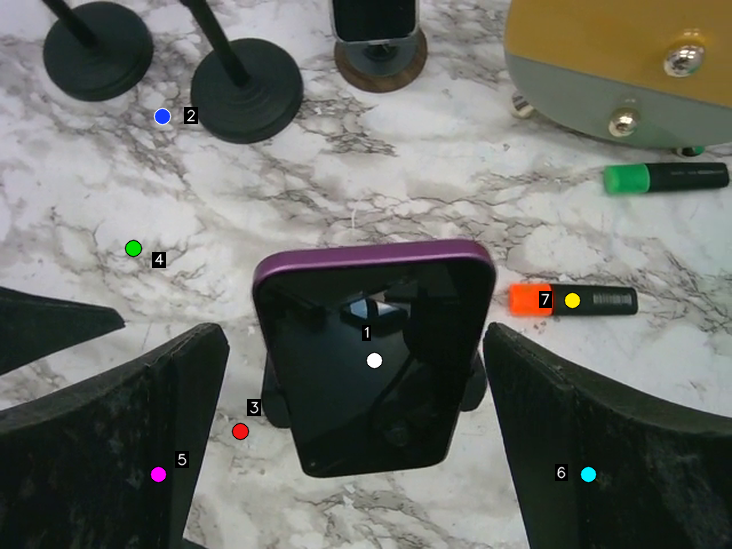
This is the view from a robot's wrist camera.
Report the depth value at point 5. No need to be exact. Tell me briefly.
Close to 0.10 m.

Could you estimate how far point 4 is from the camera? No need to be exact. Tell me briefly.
About 0.42 m from the camera.

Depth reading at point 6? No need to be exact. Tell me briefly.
Roughly 0.08 m.

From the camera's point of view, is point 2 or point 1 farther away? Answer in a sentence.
It's point 2.

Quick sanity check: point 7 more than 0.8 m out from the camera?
nope

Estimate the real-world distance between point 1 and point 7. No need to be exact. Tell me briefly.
Close to 0.28 m.

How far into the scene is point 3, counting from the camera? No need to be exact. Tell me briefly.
Roughly 0.38 m from the viewpoint.

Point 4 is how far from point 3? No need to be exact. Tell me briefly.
Estimated: 0.20 m.

